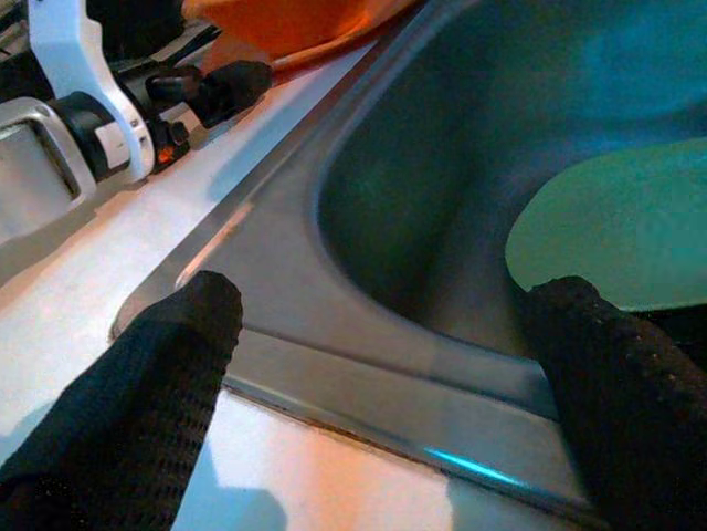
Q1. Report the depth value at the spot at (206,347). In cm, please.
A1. 8.0

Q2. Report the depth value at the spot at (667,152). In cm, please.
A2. 35.7

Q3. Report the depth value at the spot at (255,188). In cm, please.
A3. 22.3

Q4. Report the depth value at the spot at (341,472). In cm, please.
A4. 10.9

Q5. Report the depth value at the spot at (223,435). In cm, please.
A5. 12.7

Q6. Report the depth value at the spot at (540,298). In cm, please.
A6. 9.3

